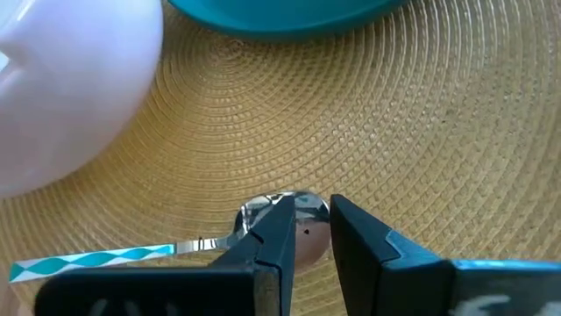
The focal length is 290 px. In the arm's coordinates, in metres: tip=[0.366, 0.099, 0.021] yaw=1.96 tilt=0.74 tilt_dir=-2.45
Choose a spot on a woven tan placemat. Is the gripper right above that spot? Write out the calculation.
Woven tan placemat: pixel (398, 114)
Spot straight below the gripper: (315, 209)
Gap right in the picture ~ 0.038 m
Gap up in the picture ~ 0.047 m
Picture right, in the arm's axes = (cos(yaw), sin(yaw)) = (cos(1.96), sin(1.96)) = (-0.379, 0.925)
Picture up, in the arm's axes = (-sin(yaw), cos(yaw)) = (-0.925, -0.379)
Move = gap right * picture right + gap up * picture up = 0.038 * (-0.379, 0.925) + 0.047 * (-0.925, -0.379) = (-0.058, 0.017) m
New position = tip + move = (0.366, 0.099) + (-0.058, 0.017) = (0.308, 0.116) m
Length of the move = sqrt((-0.058)**2 + 0.017**2) = 0.060 m
Lined up (within 0.02 m)? 0.060 >= 0.02, so no
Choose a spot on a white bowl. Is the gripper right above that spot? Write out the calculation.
White bowl: pixel (81, 45)
Spot straight below the gripper: (315, 209)
Gap right in the picture ~ -0.072 m
Gap up in the picture ~ 0.050 m
Picture right, in the arm's axes = (cos(yaw), sin(yaw)) = (cos(1.96), sin(1.96)) = (-0.379, 0.925)
Picture up, in the arm's axes = (-sin(yaw), cos(yaw)) = (-0.925, -0.379)
Move = gap right * picture right + gap up * picture up = -0.072 * (-0.379, 0.925) + 0.050 * (-0.925, -0.379) = (-0.019, -0.086) m
New position = tip + move = (0.366, 0.099) + (-0.019, -0.086) = (0.347, 0.013) m
Length of the move = sqrt((-0.019)**2 + (-0.086)**2) = 0.088 m
Lined up (within 0.02 m)? 0.088 >= 0.02, so no
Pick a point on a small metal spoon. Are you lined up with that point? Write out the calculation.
Small metal spoon: pixel (31, 269)
Spot straight below the gripper: (315, 209)
Gap right in the picture ~ -0.158 m
Gap up in the picture ~ -0.025 m
Picture right, in the arm's axes = (cos(yaw), sin(yaw)) = (cos(1.96), sin(1.96)) = (-0.379, 0.925)
Picture up, in the arm's axes = (-sin(yaw), cos(yaw)) = (-0.925, -0.379)
Move = gap right * picture right + gap up * picture up = -0.158 * (-0.379, 0.925) + (-0.025) * (-0.925, -0.379) = (0.083, -0.137) m
New position = tip + move = (0.366, 0.099) + (0.083, -0.137) = (0.449, -0.038) m
Length of the move = sqrt(0.083**2 + (-0.137)**2) = 0.160 m
Lined up (within 0.02 m)? 0.160 >= 0.02, so no
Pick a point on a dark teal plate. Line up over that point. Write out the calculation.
Dark teal plate: pixel (250, 17)
Spot straight below the gripper: (315, 209)
Gap right in the picture ~ -0.035 m
Gap up in the picture ~ 0.108 m
Picture right, in the arm's axes = (cos(yaw), sin(yaw)) = (cos(1.96), sin(1.96)) = (-0.379, 0.925)
Picture up, in the arm's axes = (-sin(yaw), cos(yaw)) = (-0.925, -0.379)
Move = gap right * picture right + gap up * picture up = -0.035 * (-0.379, 0.925) + 0.108 * (-0.925, -0.379) = (-0.087, -0.073) m
New position = tip + move = (0.366, 0.099) + (-0.087, -0.073) = (0.279, 0.026) m
Length of the move = sqrt((-0.087)**2 + (-0.073)**2) = 0.114 m
Lined up before the move (within 0.02 m)? 0.114 >= 0.02, so no
